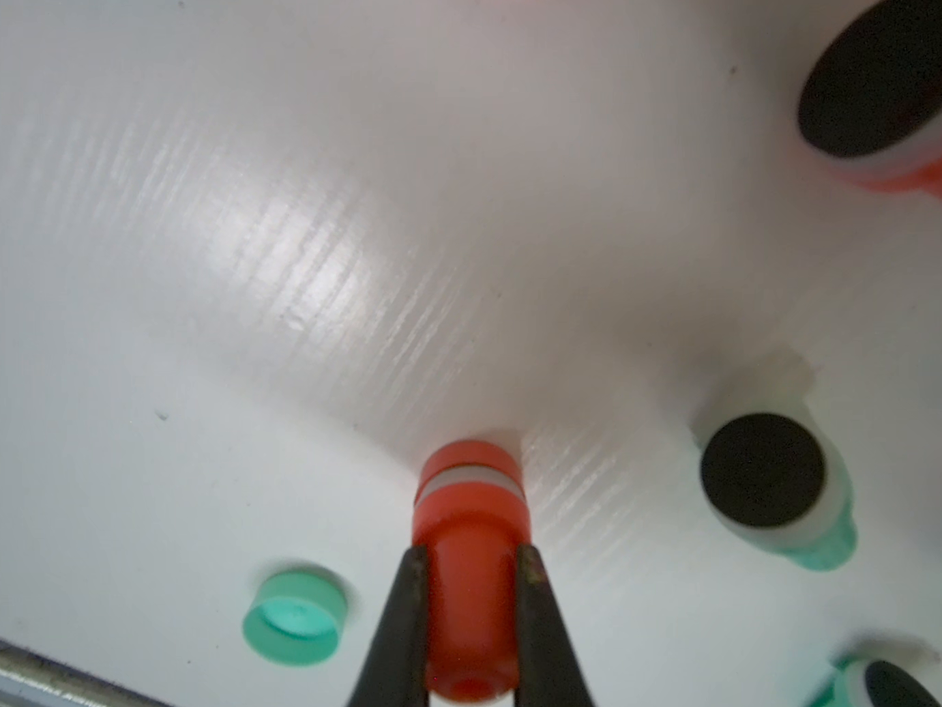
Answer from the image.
<question>After a 180-degree roll of the camera about its lens axis, is the red cap near [471, 512] pictured to the left or right of the green cap near [293, 624]?</question>
<answer>Left.</answer>
<question>If a robot told to pick up whichever of the green cap near [293, 624] or the red cap near [471, 512] is on the left grabbed the wrong one, which did it grab?</question>
<answer>The red cap.</answer>
